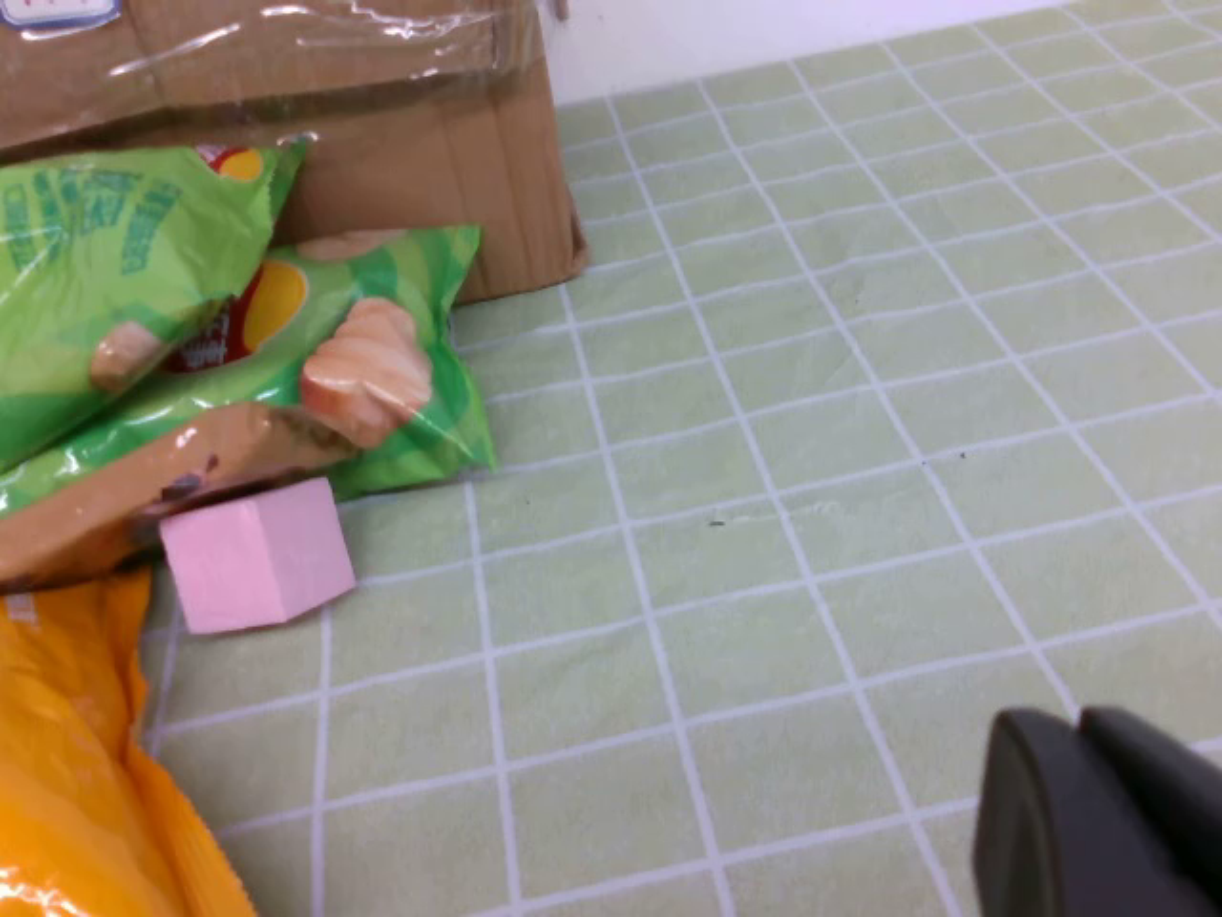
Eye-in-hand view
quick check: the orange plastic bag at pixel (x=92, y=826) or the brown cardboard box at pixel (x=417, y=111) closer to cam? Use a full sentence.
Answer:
Out of the orange plastic bag at pixel (x=92, y=826) and the brown cardboard box at pixel (x=417, y=111), closest to the camera is the orange plastic bag.
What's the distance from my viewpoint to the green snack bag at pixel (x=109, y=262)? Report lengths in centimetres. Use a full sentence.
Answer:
The range from the camera to the green snack bag at pixel (x=109, y=262) is 32.7 centimeters.
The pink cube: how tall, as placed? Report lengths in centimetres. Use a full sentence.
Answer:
In this pose, the height of the pink cube is 4.8 centimeters.
